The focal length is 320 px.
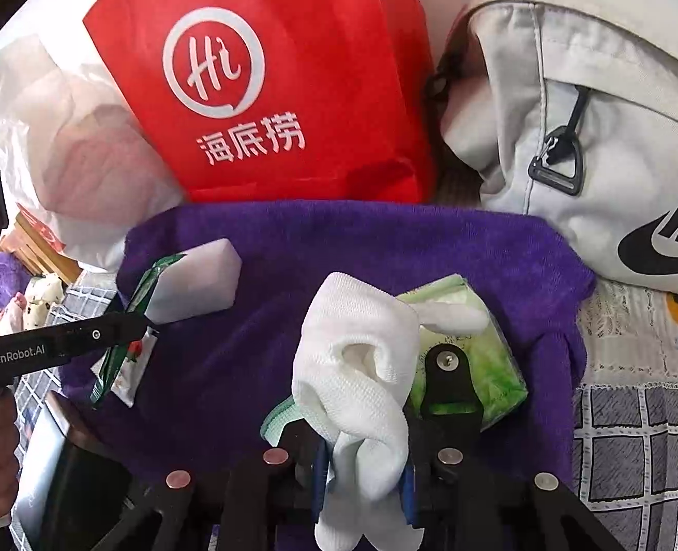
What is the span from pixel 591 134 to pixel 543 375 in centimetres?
12.9

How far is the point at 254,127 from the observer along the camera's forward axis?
19.6 cm

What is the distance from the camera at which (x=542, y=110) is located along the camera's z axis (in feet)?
0.440

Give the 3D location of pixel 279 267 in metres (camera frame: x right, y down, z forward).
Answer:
(-0.044, -0.006, 0.233)

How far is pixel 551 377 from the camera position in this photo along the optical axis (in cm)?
11.1

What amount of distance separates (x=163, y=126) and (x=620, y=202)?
324mm

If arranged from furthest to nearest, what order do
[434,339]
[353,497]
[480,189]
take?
1. [480,189]
2. [434,339]
3. [353,497]

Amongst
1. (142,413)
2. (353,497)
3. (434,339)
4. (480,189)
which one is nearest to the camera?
(353,497)

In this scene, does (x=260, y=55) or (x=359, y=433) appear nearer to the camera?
(x=359, y=433)

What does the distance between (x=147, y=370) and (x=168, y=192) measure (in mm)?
188

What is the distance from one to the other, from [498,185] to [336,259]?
0.398 feet

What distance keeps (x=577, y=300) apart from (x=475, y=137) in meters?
0.115

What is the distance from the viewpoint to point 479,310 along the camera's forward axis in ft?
0.449

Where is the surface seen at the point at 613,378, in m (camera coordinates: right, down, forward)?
(0.152, 0.052, 0.121)

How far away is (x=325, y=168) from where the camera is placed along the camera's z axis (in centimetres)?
20.8

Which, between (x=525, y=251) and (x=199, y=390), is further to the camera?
(x=199, y=390)

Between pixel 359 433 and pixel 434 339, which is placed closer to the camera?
pixel 359 433

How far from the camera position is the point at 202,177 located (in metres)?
0.256

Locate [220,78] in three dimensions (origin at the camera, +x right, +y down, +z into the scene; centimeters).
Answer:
(-7.9, -13.1, 17.0)

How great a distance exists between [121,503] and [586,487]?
11.28 inches

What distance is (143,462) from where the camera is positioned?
0.474 ft

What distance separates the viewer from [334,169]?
20.6cm

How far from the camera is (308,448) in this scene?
0.079 m
